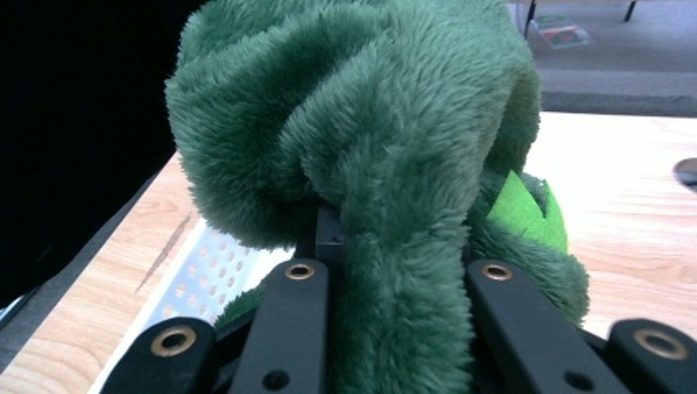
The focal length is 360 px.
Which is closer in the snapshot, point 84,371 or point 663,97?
point 84,371

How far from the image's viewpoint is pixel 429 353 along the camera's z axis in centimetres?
6.3

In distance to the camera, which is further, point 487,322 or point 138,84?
point 138,84

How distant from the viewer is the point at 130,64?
1055 mm

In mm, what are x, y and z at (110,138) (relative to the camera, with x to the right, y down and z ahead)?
(-681, -167, 1021)

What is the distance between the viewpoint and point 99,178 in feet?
3.28

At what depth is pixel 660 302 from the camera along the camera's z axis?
25.2 centimetres

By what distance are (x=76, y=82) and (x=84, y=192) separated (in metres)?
0.29

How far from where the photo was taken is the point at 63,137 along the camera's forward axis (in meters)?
0.89

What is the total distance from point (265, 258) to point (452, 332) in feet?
0.90

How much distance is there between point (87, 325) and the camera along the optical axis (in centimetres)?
30.5

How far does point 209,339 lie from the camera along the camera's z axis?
61 millimetres

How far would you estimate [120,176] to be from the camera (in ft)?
3.50

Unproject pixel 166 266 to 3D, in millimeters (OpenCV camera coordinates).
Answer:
(-170, 66, 334)

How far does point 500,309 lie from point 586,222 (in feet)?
0.97

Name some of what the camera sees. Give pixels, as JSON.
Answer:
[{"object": "green plush toy", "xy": [362, 140]}]

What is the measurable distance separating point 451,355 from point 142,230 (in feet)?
1.25

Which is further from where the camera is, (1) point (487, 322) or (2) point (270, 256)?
(2) point (270, 256)
